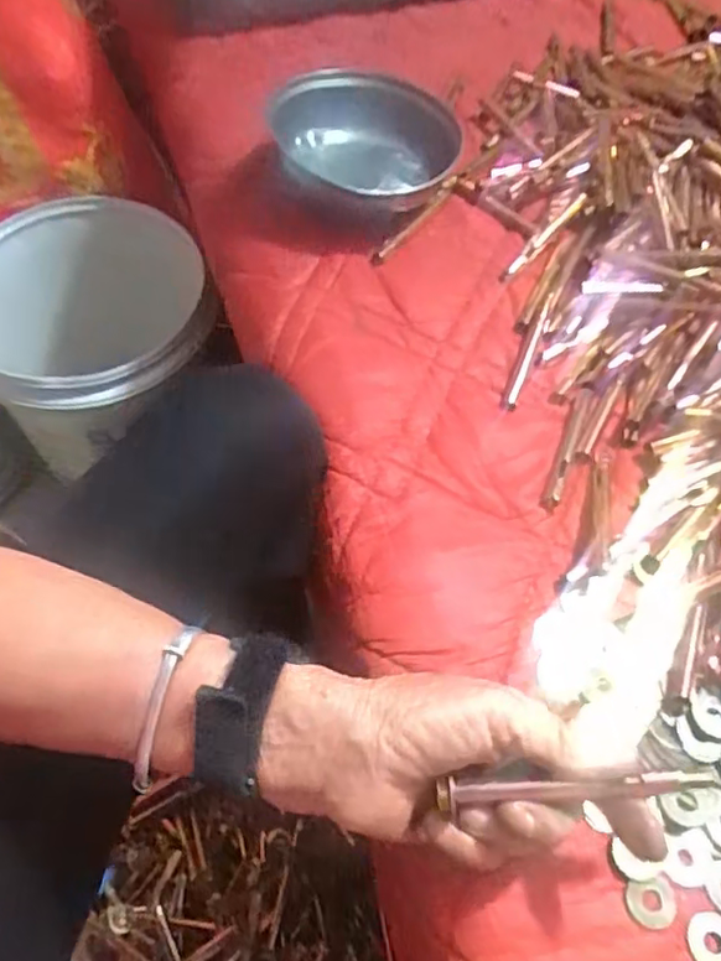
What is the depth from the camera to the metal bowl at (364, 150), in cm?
54.5
